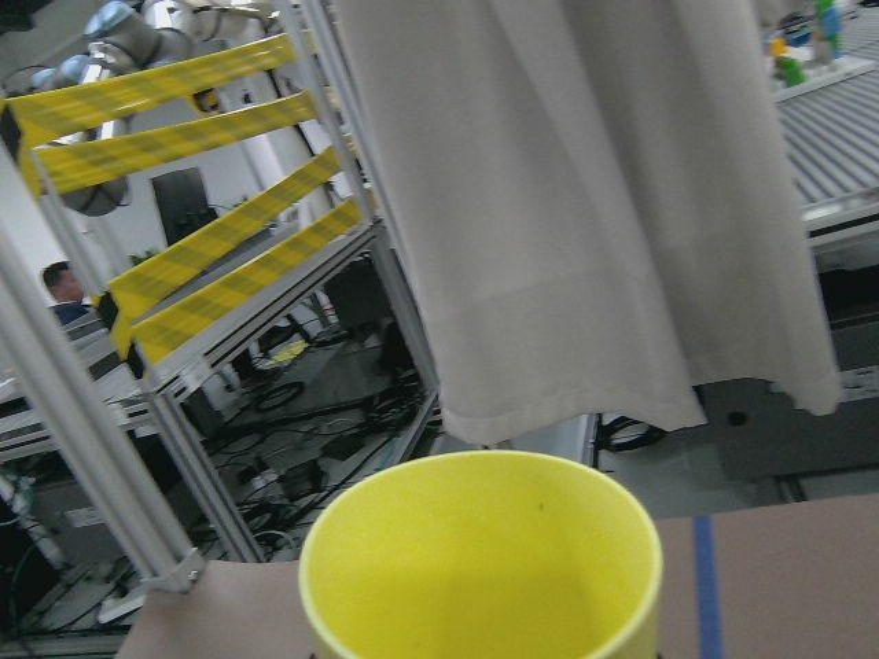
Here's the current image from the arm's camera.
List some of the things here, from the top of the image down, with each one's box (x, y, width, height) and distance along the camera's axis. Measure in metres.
- white curtain: [336, 0, 503, 443], 0.812 m
- roller conveyor: [777, 8, 102, 243], 1.066 m
- yellow striped tape: [36, 92, 280, 102], 1.256 m
- yellow striped tape: [109, 148, 230, 171], 1.371 m
- metal frame: [0, 151, 205, 441], 0.430 m
- metal frame: [33, 154, 71, 138], 1.184 m
- metal frame: [802, 188, 77, 66], 0.800 m
- yellow striped tape: [133, 199, 228, 165], 1.395 m
- metal frame: [144, 227, 231, 173], 1.494 m
- yellow striped tape: [109, 313, 24, 47], 1.263 m
- metal frame: [151, 395, 113, 167], 1.292 m

